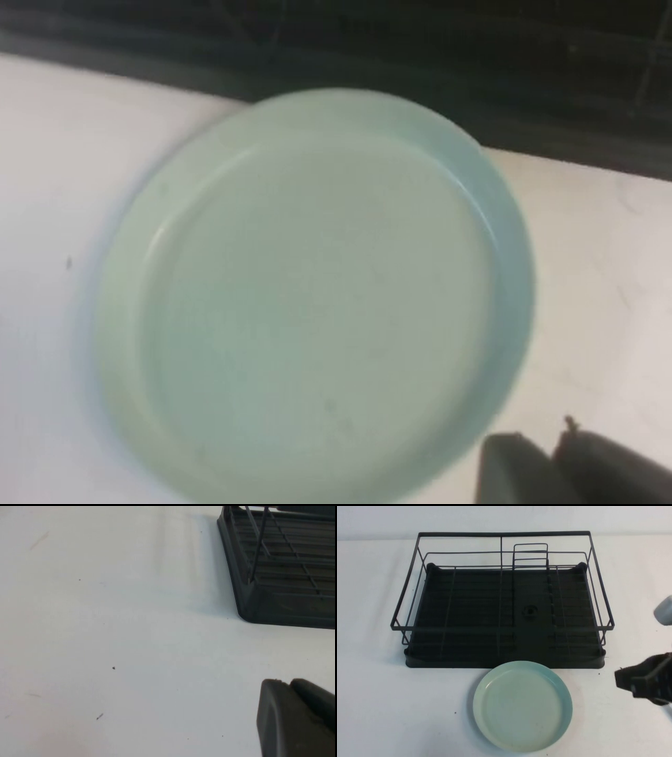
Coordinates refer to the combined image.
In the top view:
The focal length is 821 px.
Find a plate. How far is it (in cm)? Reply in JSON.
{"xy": [312, 308], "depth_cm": 35.6}
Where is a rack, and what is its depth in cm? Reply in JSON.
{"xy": [346, 41], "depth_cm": 34.6}
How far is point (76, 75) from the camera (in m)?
0.45
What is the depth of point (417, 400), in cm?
32.8
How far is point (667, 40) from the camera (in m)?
0.29
